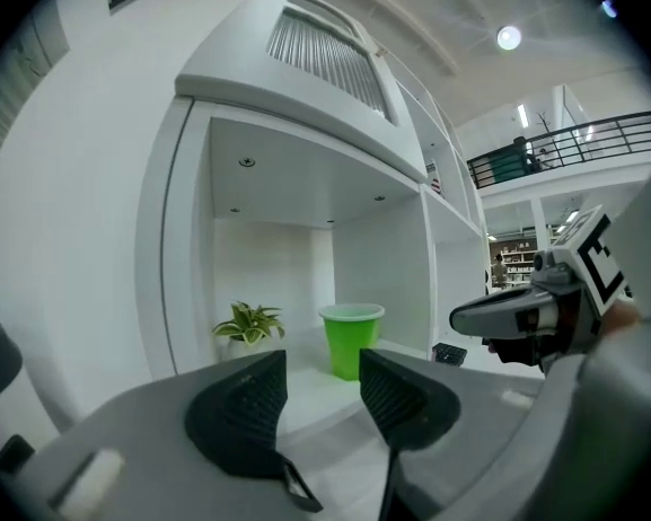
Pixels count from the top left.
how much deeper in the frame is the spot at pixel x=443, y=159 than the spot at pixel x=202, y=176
39.3 centimeters farther.

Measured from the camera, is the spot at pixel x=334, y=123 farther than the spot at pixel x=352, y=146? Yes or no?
No

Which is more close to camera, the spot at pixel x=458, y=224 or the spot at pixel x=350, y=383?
It looks like the spot at pixel x=350, y=383 is nearer.

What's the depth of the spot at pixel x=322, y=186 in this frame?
19.6 centimeters.

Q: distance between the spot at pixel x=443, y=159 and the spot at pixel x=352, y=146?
Looks like 57.9 centimeters.

